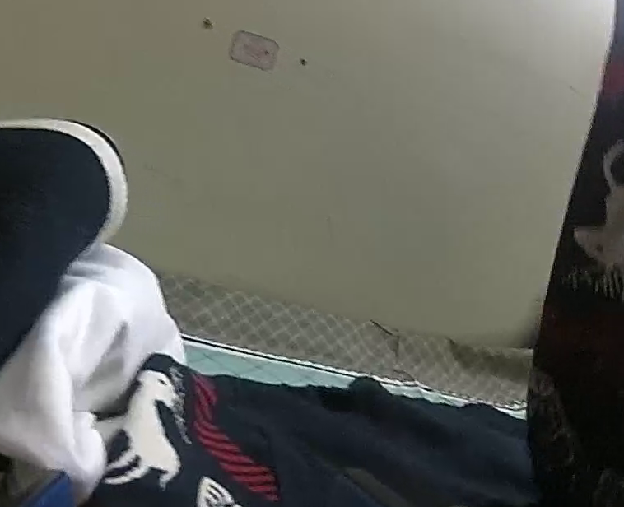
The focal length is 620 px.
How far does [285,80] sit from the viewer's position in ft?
1.544

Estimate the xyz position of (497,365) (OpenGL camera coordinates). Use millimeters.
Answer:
(177, -100, -551)

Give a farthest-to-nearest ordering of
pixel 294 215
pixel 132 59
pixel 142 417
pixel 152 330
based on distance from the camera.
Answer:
pixel 294 215
pixel 132 59
pixel 152 330
pixel 142 417

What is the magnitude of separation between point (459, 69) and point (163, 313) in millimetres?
326

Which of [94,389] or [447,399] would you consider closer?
[94,389]

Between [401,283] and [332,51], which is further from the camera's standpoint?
[401,283]

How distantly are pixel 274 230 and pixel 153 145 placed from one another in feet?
0.398

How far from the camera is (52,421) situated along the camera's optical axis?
0.617 ft

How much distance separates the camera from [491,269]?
0.559m

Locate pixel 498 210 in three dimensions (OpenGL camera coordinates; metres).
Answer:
(0.171, 0.042, -0.542)

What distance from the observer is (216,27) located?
1.458ft

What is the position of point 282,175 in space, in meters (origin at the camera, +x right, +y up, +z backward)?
(-0.023, 0.063, -0.497)

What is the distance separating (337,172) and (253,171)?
0.070 m

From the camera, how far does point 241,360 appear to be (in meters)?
0.428

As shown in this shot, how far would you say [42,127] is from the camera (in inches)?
11.70

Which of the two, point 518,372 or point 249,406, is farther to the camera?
point 518,372

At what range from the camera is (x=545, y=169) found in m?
0.538

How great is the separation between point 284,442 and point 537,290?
368 mm

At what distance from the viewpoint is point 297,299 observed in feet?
1.749

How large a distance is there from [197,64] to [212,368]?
23.0 centimetres

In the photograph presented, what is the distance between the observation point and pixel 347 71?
0.477 metres

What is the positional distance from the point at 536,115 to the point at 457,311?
19.7 cm

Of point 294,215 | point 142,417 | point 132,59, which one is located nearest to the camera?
point 142,417
